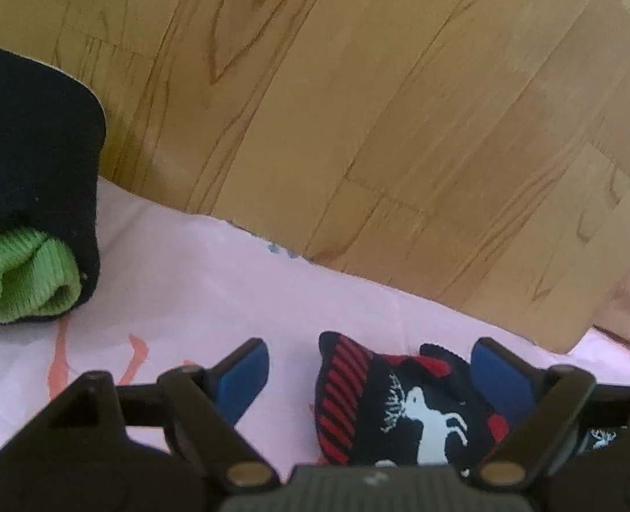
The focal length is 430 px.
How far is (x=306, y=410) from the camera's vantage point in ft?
0.782

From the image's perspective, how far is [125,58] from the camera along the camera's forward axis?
10.80 inches

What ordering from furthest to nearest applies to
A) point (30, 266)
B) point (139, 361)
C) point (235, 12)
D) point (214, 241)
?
point (214, 241)
point (235, 12)
point (139, 361)
point (30, 266)

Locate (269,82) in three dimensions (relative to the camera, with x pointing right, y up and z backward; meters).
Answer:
(-0.036, 0.125, -0.295)

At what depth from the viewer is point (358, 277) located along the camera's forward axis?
38.9 centimetres

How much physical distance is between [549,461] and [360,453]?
16.3 centimetres

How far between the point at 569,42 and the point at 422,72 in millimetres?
128

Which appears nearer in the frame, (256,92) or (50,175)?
(50,175)

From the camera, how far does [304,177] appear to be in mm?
340

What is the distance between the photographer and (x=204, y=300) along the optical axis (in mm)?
269

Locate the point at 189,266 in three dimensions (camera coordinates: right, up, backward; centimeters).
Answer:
(-8.6, -0.7, -28.7)

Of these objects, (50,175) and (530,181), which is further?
(530,181)

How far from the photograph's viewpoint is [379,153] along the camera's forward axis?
33.1cm

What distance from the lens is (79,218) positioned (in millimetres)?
190

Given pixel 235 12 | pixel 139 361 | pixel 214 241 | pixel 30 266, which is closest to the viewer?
pixel 30 266

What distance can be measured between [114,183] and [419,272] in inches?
11.14

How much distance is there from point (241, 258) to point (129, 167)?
0.391 ft

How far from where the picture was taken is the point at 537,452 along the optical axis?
0.198 ft

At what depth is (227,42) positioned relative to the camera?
0.901 ft

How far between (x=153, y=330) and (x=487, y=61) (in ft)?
0.965

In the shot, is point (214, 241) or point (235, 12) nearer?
point (235, 12)

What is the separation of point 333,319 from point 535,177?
0.711ft

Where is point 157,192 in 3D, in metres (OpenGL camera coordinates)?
(-0.129, 0.050, -0.331)
